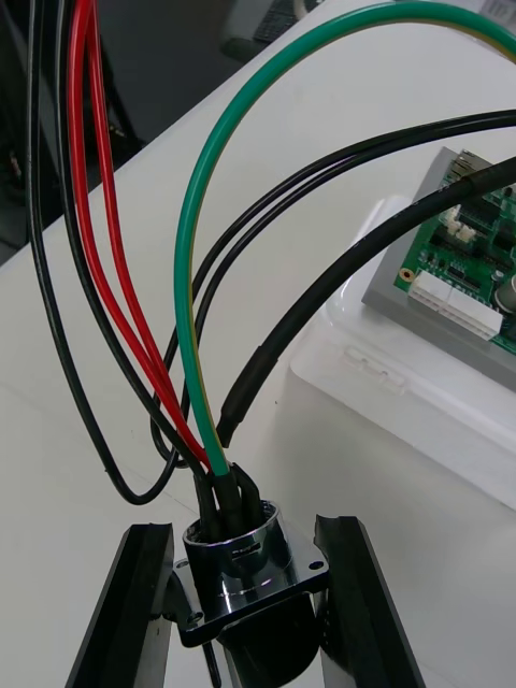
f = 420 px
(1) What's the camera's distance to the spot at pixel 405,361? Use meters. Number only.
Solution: 0.267
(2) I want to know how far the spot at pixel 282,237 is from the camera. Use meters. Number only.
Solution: 0.427
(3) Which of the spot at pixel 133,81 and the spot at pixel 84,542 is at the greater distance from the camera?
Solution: spot at pixel 133,81
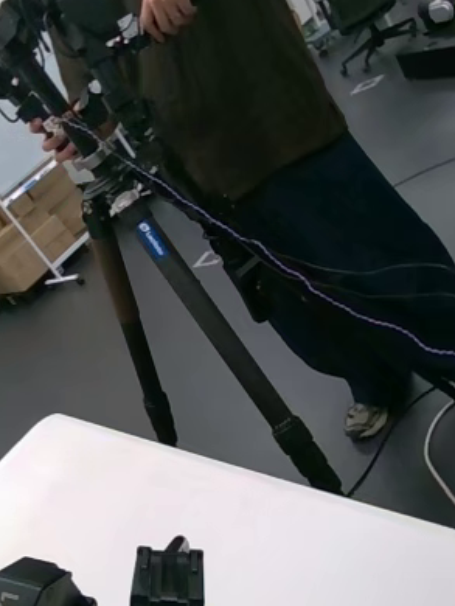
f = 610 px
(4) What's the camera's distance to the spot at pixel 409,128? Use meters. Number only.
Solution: 3.502
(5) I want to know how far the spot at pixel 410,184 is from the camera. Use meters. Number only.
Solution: 2.942
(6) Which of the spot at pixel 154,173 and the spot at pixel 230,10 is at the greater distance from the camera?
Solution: spot at pixel 230,10
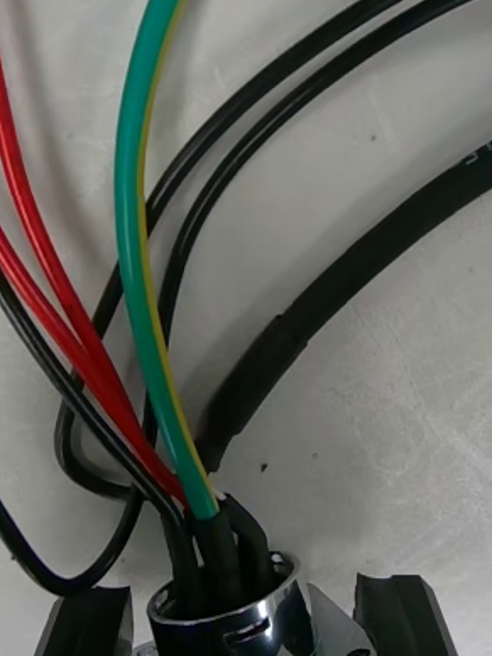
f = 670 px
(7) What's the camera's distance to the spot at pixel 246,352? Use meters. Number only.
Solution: 0.090
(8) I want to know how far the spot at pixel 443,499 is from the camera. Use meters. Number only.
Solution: 0.103
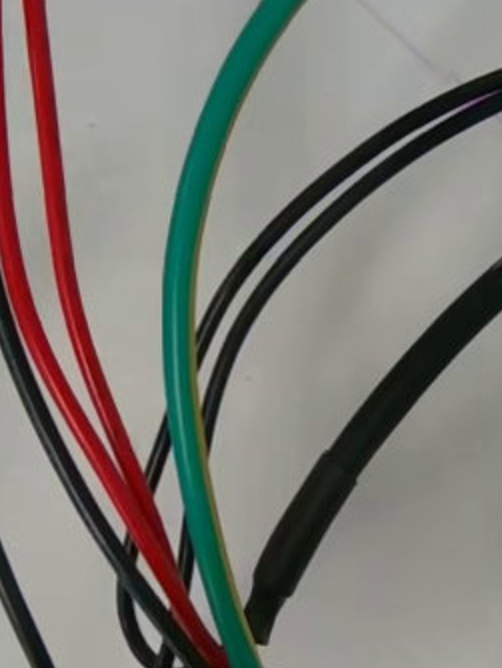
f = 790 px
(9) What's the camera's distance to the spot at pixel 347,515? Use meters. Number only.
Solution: 0.150
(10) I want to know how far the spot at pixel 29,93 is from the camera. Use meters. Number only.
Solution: 0.153
